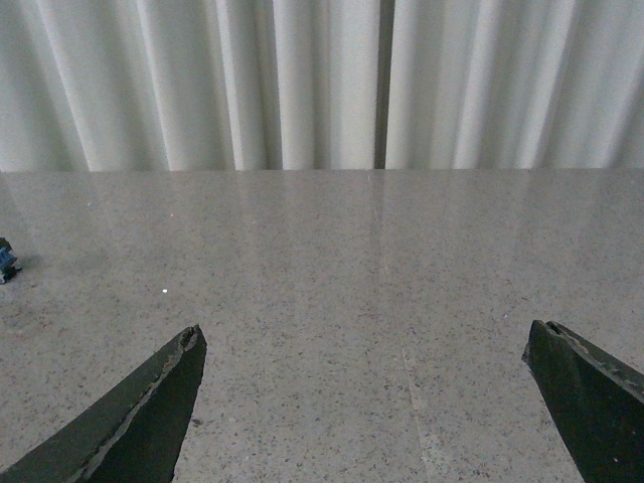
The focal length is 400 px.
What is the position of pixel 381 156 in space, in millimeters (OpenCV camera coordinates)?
(107, -161, 719)

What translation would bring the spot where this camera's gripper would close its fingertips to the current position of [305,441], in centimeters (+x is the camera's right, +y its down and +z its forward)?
(-1.9, 10.2, 15.3)

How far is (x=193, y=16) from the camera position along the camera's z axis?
0.621 m

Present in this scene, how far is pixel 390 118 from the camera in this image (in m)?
0.671

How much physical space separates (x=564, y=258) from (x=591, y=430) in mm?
419

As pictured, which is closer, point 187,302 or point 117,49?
point 187,302

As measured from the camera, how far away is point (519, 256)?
445 millimetres

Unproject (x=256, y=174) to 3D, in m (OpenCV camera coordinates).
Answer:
(-0.111, -0.120, 0.673)

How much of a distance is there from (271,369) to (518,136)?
62.8cm

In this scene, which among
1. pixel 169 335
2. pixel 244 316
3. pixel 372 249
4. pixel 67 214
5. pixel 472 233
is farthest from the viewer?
pixel 67 214

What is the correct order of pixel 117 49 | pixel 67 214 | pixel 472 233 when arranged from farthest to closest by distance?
pixel 117 49
pixel 67 214
pixel 472 233

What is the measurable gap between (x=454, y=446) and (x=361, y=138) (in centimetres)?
53.6

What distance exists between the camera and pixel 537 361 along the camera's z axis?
0.097m

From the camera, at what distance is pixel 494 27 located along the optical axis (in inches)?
23.62

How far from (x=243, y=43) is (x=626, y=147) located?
682 mm

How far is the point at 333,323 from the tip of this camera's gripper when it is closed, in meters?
0.254

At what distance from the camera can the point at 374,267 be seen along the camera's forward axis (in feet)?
1.406

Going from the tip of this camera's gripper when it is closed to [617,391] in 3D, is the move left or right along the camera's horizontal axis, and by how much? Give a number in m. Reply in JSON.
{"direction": "right", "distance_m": 0.047}

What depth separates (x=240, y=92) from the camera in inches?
25.32

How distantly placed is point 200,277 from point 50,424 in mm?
181

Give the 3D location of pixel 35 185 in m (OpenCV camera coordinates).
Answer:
(-0.464, -0.098, 0.641)

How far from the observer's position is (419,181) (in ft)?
2.100

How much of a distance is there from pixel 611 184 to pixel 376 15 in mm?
450

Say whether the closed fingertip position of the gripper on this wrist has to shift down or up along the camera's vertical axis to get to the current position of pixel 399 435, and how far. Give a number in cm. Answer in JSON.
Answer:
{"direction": "down", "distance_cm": 9.9}

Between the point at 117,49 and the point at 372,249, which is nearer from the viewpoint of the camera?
the point at 372,249

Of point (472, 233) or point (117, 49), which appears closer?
point (472, 233)

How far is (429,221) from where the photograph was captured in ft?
1.708
